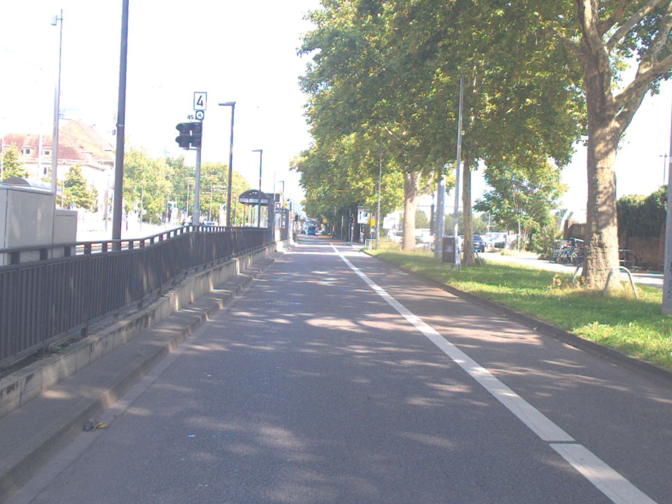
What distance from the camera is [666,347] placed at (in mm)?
9512

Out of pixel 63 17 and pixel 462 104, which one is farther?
pixel 462 104

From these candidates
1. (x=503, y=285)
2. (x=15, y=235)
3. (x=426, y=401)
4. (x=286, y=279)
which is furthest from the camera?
(x=286, y=279)

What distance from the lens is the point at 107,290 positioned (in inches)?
369

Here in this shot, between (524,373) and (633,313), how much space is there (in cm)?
640

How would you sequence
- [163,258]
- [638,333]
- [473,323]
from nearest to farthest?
[638,333]
[163,258]
[473,323]

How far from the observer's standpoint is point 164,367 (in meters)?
9.10

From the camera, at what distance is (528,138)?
37665 mm

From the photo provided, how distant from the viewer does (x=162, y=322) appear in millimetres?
12127

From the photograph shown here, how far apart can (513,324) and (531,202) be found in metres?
66.0

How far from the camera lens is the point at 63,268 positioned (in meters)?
7.62

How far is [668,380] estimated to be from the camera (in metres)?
8.69

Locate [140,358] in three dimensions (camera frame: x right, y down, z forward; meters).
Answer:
(-2.09, 1.09, 8.76)

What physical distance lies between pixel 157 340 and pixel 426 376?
3.54 meters

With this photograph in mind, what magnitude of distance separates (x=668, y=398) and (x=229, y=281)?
1513 centimetres

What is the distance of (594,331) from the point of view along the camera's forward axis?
11.5 m

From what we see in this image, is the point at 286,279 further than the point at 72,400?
Yes

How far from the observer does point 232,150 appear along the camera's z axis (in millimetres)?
25424

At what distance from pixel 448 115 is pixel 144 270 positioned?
74.0 feet

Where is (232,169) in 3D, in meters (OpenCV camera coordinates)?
(-3.24, -2.44, 25.44)

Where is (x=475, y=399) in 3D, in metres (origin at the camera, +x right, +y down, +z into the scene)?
(1.26, 1.27, 7.42)

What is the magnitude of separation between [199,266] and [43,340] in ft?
33.0

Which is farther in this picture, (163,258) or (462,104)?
(462,104)
